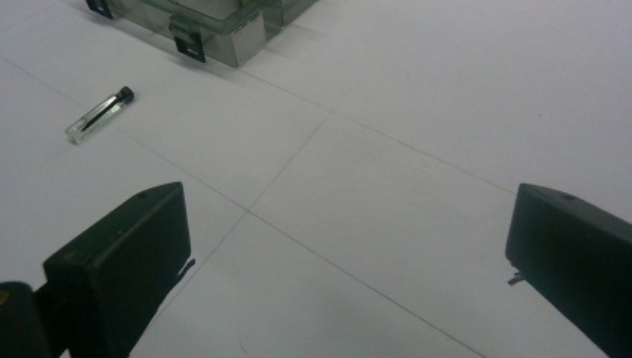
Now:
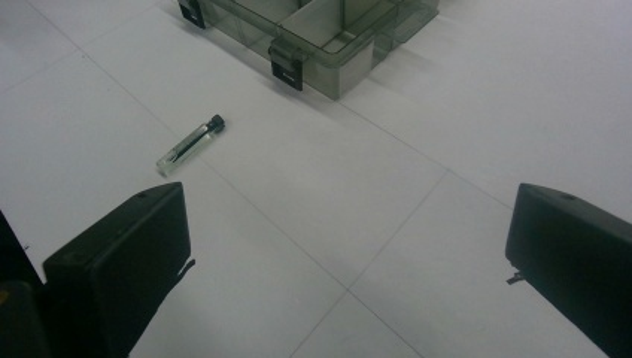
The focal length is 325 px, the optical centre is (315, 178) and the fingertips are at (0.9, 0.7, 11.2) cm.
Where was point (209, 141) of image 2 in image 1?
[119, 111]
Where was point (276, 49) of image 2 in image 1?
[176, 25]
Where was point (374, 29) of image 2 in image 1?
[260, 2]
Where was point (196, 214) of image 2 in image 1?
[107, 170]
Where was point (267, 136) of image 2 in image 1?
[175, 102]
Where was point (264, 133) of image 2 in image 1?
[172, 100]
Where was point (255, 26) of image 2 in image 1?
[155, 6]
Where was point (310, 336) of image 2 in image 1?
[216, 250]
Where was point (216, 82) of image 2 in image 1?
[125, 63]
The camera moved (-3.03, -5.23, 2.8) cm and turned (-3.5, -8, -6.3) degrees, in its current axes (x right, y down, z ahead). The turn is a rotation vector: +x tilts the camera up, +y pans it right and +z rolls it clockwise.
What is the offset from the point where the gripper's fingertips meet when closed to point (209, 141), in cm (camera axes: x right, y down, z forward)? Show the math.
Match in image 1: (119, 111)
Lens distortion: small
Corrected for the turn = (119, 111) rotated by (3.5, 8, 6.3) degrees = (183, 78)
Disparity in y = 78 - 141 = -63 px
Pixels from centre = 78 - 178 = -100 px
Depth = (focal length · move down - pixels from centre · move ahead) / disparity = (325 · (-5.23) - (-100) · 2.8) / (-63) = (-1699.75 - (-280)) / (-63) = -1419.75 / (-63) = 22.5 cm
Right of the camera = (x - centre x) · depth / focal length = (209 - 315) · 22.5 / 325 = -7.3 cm
Down from the camera = (y - centre y) · depth / focal length = (141 - 178) · 22.5 / 325 = -2.6 cm
From the fingertips = (right, down, depth) - fingertips = (-7.3, -2.6, 22.5) - (0.9, 0.7, 11.2) = (-8.2, -3.3, 11.3) cm
Between the fingers? no
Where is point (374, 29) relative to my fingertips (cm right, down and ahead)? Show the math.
Match in image 1: (260, 2)
Lens distortion: small
Corrected for the turn = (260, 2) rotated by (3.5, 8, 6.3) degrees = (326, -25)
Disparity in y = -25 - 29 = -54 px
Pixels from centre = -25 - 178 = -203 px
Depth = (focal length · move down - pixels from centre · move ahead) / disparity = (325 · (-5.23) - (-203) · 2.8) / (-54) = (-1699.75 - (-568.4)) / (-54) = -1131.35 / (-54) = 21.0 cm
Right of the camera = (x - centre x) · depth / focal length = (374 - 315) · 21.0 / 325 = 3.8 cm
Down from the camera = (y - centre y) · depth / focal length = (29 - 178) · 21.0 / 325 = -9.6 cm
From the fingertips = (right, down, depth) - fingertips = (3.8, -9.6, 21.0) - (0.9, 0.7, 11.2) = (2.9, -10.3, 9.8) cm
Between the fingers? no
